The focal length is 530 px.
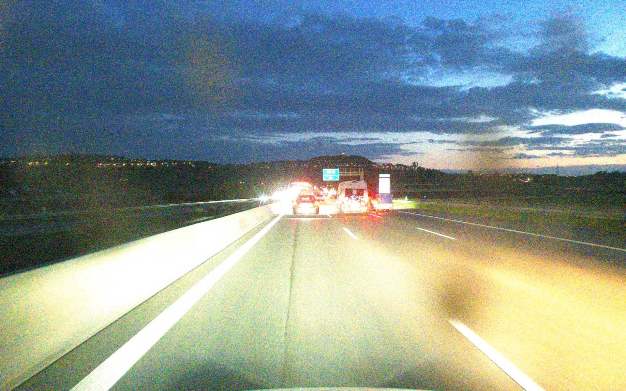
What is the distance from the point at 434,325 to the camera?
622 cm

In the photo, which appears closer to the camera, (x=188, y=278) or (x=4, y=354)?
(x=4, y=354)

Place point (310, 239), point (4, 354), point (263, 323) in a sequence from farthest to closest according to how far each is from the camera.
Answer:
point (310, 239), point (263, 323), point (4, 354)

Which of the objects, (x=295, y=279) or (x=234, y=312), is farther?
(x=295, y=279)

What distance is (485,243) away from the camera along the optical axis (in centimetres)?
1648

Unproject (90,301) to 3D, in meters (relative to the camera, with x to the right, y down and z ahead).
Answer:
(-2.55, 1.17, 5.90)

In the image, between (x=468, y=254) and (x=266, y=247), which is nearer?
(x=468, y=254)

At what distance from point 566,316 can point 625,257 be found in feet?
24.8

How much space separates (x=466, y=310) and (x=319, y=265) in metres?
4.75

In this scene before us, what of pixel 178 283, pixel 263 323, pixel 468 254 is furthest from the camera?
pixel 468 254

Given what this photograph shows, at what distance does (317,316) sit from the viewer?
21.6 ft

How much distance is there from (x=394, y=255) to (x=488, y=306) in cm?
586

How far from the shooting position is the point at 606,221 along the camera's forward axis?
23.8 meters

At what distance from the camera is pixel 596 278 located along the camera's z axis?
978 cm

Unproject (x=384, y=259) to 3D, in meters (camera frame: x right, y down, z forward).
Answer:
(1.57, 1.52, 12.54)

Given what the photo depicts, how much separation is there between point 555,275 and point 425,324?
4848mm

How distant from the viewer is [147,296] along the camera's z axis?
7389 millimetres

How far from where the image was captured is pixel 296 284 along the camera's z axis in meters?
8.98

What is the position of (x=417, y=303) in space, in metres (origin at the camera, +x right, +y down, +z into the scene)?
(1.40, 1.49, 7.40)

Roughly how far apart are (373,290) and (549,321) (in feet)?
9.35

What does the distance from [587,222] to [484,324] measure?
21899 mm

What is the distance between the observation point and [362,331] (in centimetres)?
591

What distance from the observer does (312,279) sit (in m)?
9.52
